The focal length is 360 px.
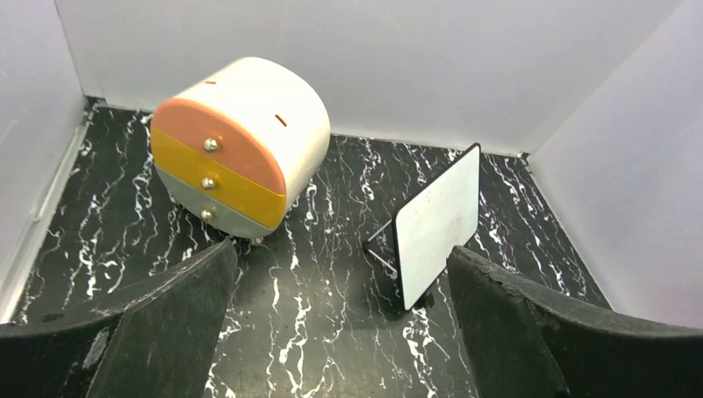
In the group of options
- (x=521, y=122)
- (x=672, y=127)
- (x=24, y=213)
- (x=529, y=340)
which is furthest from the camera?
(x=521, y=122)

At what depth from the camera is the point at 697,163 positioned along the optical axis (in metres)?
0.709

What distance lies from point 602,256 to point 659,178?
0.217 meters

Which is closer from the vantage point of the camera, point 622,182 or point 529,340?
point 529,340

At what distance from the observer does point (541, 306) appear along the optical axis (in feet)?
0.253

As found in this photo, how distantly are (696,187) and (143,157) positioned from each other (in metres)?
1.086

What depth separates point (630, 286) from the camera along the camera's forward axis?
2.649ft

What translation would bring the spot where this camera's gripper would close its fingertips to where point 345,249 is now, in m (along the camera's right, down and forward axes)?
(0.002, 0.070, 0.533)

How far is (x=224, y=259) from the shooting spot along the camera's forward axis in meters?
0.134

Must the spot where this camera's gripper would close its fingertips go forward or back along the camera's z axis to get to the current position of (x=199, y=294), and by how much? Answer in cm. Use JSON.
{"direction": "back", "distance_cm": 3.9}

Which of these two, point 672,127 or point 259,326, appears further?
point 672,127

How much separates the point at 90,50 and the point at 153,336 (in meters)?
0.793

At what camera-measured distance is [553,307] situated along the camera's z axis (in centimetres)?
7.7

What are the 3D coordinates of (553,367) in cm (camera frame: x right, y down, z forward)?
(4.2, 3.3, 7.2)

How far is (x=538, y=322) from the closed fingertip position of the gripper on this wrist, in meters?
0.085

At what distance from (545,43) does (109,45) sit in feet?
2.993

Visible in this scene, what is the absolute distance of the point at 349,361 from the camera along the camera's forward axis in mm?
554

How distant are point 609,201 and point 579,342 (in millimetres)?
1002

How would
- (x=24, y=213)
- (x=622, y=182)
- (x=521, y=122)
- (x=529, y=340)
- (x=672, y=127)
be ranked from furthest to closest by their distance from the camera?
(x=521, y=122) → (x=622, y=182) → (x=672, y=127) → (x=24, y=213) → (x=529, y=340)

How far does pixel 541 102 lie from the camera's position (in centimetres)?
94.2

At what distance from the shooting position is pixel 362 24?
71.3cm

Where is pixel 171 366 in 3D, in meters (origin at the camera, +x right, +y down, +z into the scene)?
(-0.046, 0.043, 0.094)

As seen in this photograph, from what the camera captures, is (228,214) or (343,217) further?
(343,217)

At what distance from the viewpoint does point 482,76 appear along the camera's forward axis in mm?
855

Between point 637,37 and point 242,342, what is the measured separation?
1.057m

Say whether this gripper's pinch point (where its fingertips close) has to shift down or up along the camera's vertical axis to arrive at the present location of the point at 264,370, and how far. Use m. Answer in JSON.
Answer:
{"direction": "down", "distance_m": 0.221}

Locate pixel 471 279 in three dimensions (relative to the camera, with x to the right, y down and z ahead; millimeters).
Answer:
(42, 26, 119)
